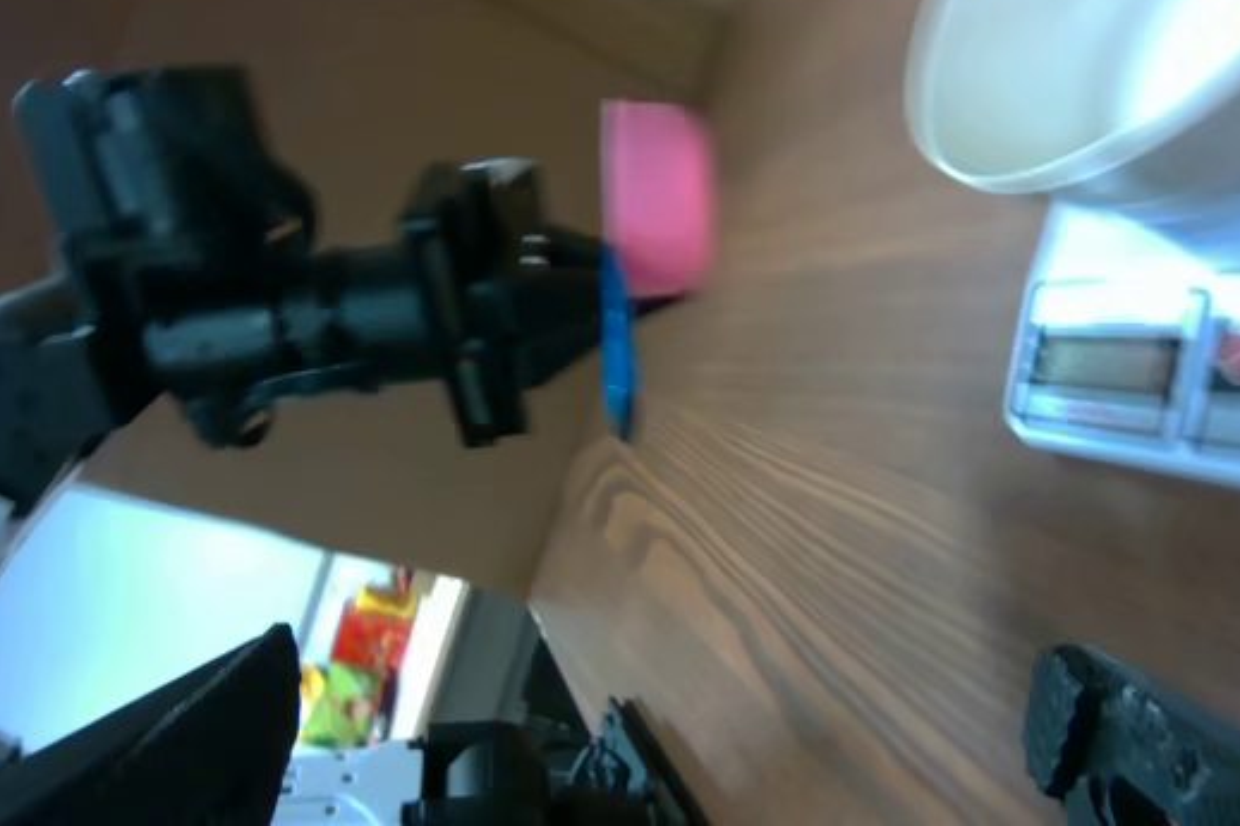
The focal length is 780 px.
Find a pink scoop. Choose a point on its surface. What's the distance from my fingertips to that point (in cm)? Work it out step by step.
Where the fingertips would meet: pixel (675, 679), depth ≈ 9.5 cm
Pink scoop: pixel (654, 142), depth ≈ 26.8 cm
Ahead = object depth - fingertip depth = 26.8 - 9.5 = 17.3 cm
Right of the fingertips ≈ -0.7 cm
Down from the fingertips ≈ -12.2 cm
Distance = sqrt(ahead^2 + right^2 + down^2) = sqrt(17.3^2 + (-0.7)^2 + (-12.2)^2) = 21.2 cm
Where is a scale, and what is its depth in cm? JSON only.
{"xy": [1236, 348], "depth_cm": 23.7}
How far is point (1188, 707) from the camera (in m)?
0.074
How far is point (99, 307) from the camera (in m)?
0.275
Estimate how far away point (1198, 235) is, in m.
0.255
